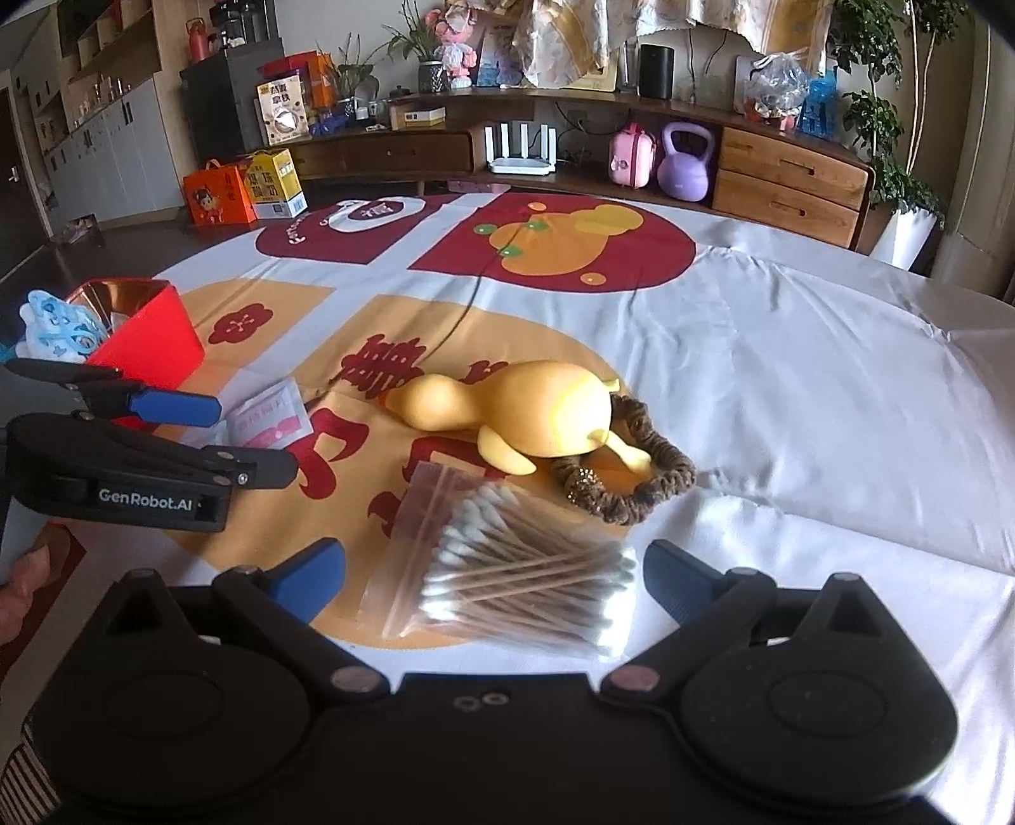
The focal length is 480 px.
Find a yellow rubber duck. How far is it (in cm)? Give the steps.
Location: (533, 408)
Edge pixels: (515, 475), (517, 364)
Span in the image = √((517 − 515)² + (475 − 364)²) = 111 px
Actual span ≈ 4.7 cm
Depth = focal length × actual span ÷ span in the image = 480 × 4.7 ÷ 111 = 20.3 cm
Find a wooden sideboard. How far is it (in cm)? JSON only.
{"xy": [801, 184], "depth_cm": 109.3}
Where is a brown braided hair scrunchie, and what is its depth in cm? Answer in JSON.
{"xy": [583, 488], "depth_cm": 18.3}
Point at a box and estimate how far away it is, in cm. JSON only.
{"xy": [269, 179], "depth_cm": 168.1}
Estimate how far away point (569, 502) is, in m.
0.194
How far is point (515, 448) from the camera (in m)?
0.201
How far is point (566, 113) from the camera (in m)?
1.524
